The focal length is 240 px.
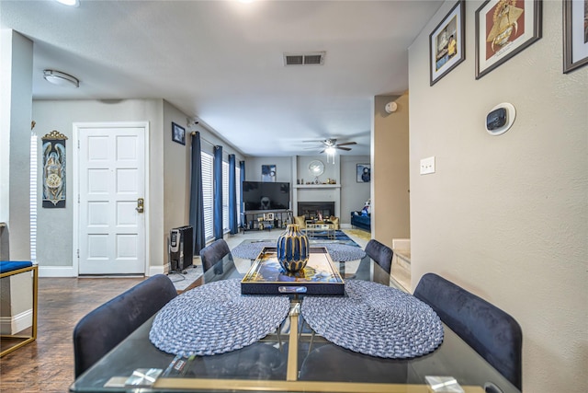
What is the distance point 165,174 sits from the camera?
3400mm

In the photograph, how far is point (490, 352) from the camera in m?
0.73

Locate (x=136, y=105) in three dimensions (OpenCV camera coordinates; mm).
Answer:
(-2166, -1250, 3324)

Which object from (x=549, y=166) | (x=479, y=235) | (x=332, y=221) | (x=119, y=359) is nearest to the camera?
(x=119, y=359)

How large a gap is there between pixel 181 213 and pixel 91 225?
114cm

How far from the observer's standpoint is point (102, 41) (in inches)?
80.6

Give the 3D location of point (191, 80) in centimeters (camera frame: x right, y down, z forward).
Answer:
(-116, -132, 275)

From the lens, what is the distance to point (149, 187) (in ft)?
10.9

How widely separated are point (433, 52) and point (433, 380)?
207cm

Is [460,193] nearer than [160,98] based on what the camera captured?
Yes

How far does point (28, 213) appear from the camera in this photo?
6.81ft

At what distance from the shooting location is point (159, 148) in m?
3.32

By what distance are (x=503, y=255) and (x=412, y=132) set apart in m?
1.24

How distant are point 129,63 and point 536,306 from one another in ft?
11.4

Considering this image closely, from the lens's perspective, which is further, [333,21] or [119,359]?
[333,21]

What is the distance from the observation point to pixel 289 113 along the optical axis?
3842 mm

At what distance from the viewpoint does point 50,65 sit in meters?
2.45

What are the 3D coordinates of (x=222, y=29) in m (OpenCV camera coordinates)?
(-0.56, -1.30, 1.89)

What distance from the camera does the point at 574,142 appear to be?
0.90 metres

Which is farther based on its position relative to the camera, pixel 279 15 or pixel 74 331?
pixel 279 15

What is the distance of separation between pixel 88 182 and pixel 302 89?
317 centimetres

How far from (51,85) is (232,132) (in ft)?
9.01

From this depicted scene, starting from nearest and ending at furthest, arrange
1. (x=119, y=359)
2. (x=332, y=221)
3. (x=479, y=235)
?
(x=119, y=359)
(x=479, y=235)
(x=332, y=221)
